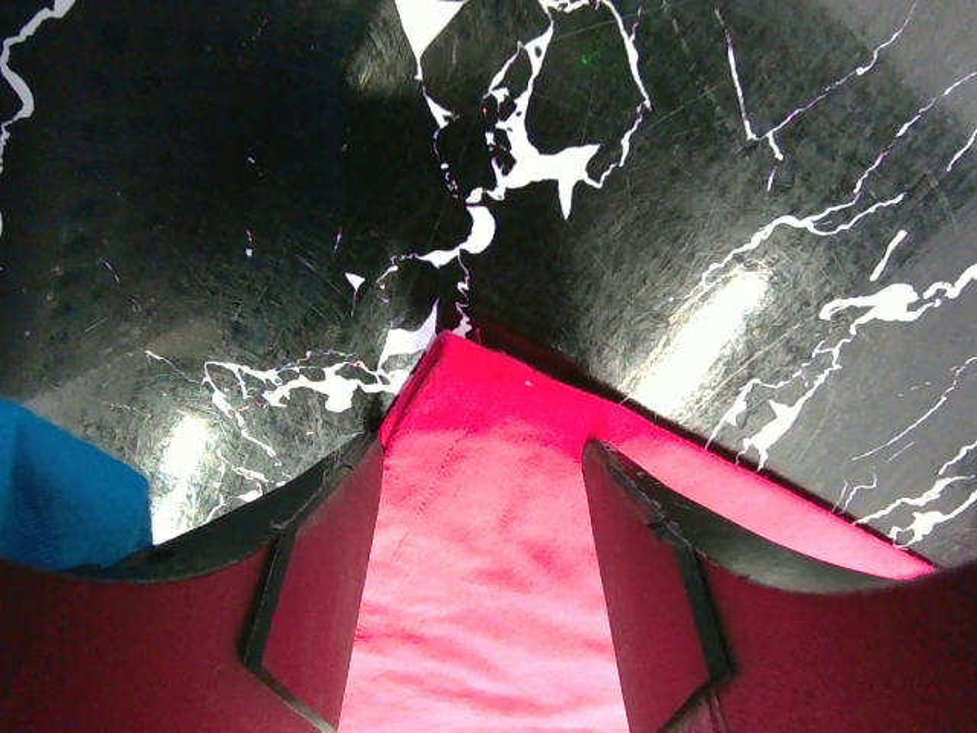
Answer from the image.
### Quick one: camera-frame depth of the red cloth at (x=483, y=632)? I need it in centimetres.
~19.7cm

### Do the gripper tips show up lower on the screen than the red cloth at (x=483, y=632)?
no

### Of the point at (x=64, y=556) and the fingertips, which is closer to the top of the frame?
the fingertips

